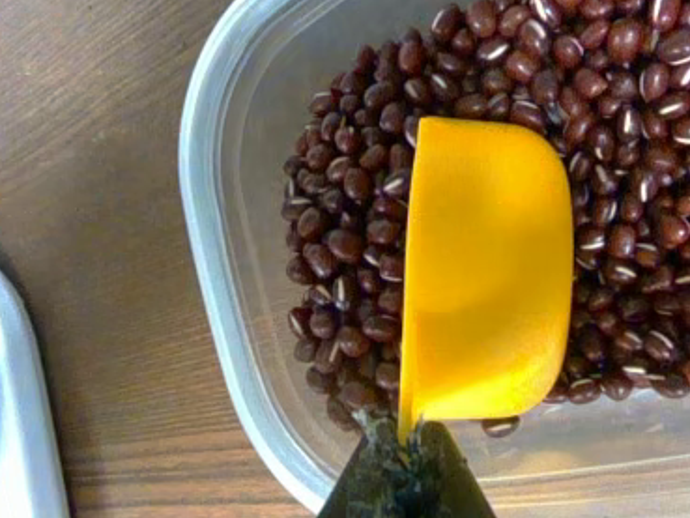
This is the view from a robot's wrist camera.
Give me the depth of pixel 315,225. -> I'd say 0.134 m.
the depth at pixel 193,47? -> Estimated at 0.249 m.
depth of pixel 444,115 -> About 0.127 m.
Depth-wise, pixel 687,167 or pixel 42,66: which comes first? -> Pixel 687,167.
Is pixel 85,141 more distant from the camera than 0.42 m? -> No
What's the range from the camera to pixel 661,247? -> 0.112 m from the camera.
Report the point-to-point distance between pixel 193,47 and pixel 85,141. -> I'd say 0.080 m.
